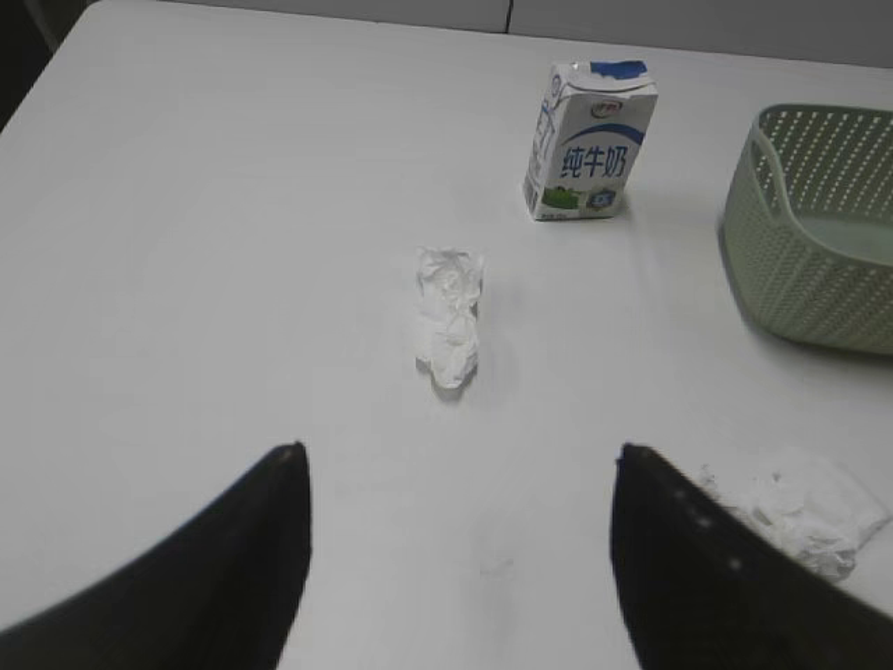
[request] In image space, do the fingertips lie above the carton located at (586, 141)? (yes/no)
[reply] no
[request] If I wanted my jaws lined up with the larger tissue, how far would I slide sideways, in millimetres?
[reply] right 177 millimeters
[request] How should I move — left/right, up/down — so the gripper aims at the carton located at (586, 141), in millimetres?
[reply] right 88 millimeters, up 15 millimeters
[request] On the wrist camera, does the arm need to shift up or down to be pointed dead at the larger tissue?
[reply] down
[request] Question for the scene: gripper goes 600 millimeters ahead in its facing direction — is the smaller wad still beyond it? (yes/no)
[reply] no
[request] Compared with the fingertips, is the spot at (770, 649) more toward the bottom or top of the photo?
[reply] bottom
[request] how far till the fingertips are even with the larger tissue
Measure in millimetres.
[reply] 199 millimeters
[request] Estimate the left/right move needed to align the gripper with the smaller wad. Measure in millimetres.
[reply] left 2 millimeters
